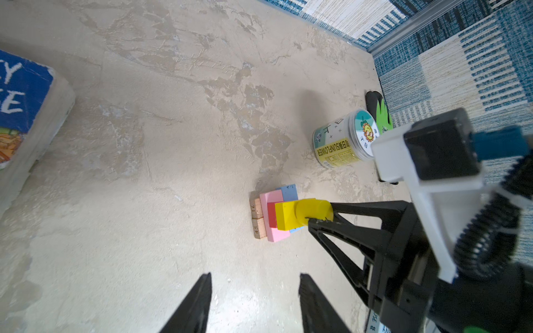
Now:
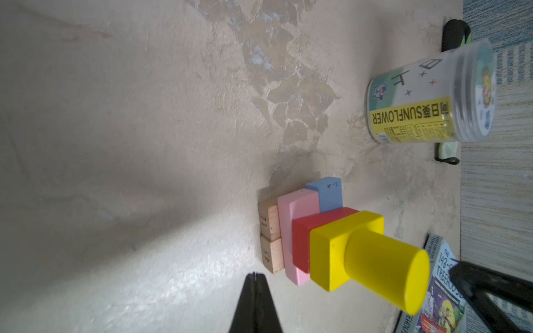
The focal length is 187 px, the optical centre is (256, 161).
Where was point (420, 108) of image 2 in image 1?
[338, 144]
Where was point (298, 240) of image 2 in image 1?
[270, 212]
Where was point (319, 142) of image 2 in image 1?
[284, 166]
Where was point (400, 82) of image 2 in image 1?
[327, 131]
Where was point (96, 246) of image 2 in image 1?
[173, 212]
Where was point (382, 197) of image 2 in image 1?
hidden
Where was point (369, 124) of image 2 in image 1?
[317, 156]
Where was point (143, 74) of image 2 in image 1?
[194, 136]
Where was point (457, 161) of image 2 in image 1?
[397, 182]
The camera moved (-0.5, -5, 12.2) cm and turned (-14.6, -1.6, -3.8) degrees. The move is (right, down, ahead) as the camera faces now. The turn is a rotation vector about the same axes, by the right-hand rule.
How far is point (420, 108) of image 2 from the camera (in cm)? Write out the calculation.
Same point in image 1: (338, 144)
Lens distortion: small
Corrected for the turn = (338, 144) rotated by (14.6, 1.6, 3.8) degrees = (352, 99)
Disparity in x = 352 - 420 = -68 px
Pixels from centre = 352 - 256 = 96 px
Depth = (focal length · move right - pixels from centre · move ahead) / disparity = (187 · (-0.5) - 96 · 12.2) / (-68) = (-93.5 - 1171.2) / (-68) = -1264.7 / (-68) = 18.6 cm
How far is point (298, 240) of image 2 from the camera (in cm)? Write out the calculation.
Same point in image 1: (270, 212)
Lens distortion: small
Corrected for the turn = (270, 212) rotated by (14.6, 1.6, 3.8) degrees = (273, 164)
Disparity in y = 164 - 240 = -76 px
Pixels from centre = 164 - 161 = 3 px
Depth = (focal length · move down - pixels from centre · move ahead) / disparity = (187 · (-5) - 3 · 12.2) / (-76) = (-935 - 36.6) / (-76) = -971.6 / (-76) = 12.8 cm
